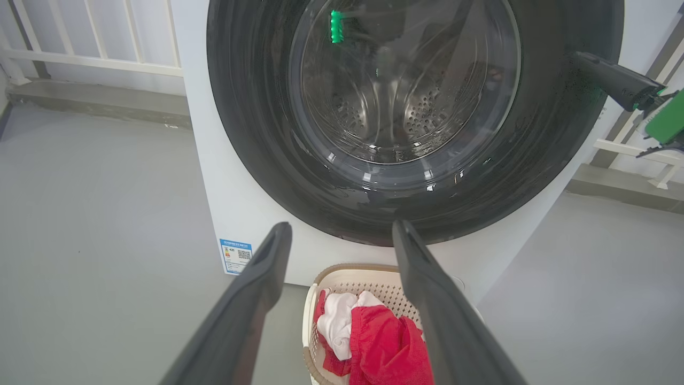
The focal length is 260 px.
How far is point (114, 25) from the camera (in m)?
1.11
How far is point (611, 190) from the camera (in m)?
1.24
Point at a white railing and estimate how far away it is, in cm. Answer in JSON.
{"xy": [81, 60], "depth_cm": 119.2}
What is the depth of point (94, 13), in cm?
107.9
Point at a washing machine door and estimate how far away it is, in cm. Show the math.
Position in the image: (257, 133)
Opposite edges: (222, 123), (597, 123)
Size in pixels = 597 − 222 = 375 px
Actual size ≈ 47.8 cm
Distance = focal length × actual size / size in pixels = 260 × 47.8 / 375 = 33.1 cm
